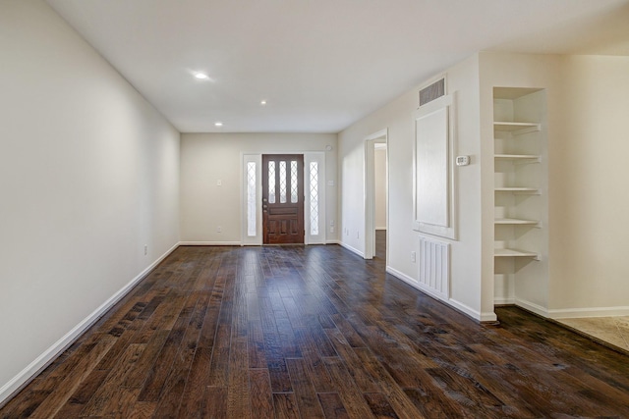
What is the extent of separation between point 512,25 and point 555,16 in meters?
0.28

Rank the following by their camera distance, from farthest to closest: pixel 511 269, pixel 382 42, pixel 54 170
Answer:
pixel 511 269 → pixel 382 42 → pixel 54 170

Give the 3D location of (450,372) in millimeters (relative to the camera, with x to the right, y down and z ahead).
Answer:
(860, 1031, 2365)

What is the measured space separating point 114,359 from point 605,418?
9.47 feet

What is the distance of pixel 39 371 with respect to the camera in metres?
2.34

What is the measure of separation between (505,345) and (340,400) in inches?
59.6

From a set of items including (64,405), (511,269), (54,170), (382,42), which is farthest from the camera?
(511,269)

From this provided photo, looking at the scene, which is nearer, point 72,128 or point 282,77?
point 72,128

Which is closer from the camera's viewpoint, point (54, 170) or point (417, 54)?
point (54, 170)

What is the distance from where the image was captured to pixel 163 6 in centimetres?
257

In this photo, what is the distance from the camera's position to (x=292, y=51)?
342cm

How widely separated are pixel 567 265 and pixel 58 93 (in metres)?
4.49

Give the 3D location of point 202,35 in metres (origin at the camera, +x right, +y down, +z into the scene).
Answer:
(-0.91, -1.42, 3.06)

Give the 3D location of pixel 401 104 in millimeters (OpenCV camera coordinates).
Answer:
(1168, -1412, 5023)

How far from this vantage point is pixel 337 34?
3.04 metres

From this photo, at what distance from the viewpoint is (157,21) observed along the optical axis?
2789 mm

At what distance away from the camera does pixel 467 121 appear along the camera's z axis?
358 centimetres

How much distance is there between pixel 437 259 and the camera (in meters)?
4.05

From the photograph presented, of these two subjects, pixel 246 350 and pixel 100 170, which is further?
pixel 100 170

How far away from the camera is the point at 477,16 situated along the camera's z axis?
2.72 m

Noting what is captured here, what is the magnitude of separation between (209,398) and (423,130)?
355 centimetres

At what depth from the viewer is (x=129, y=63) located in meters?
3.73

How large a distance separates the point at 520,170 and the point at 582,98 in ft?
2.68
